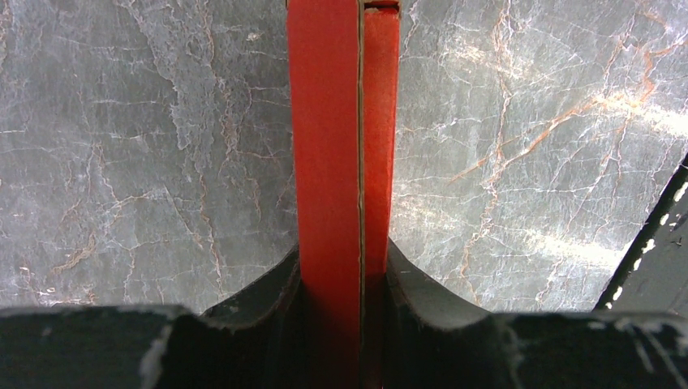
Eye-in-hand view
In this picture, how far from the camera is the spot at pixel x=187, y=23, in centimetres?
14.4 cm

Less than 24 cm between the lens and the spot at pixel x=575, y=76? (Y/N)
Y

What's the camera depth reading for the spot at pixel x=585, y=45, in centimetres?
16.0 cm

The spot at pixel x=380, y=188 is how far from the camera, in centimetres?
9.2 cm

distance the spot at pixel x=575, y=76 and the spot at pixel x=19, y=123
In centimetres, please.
25.2 cm

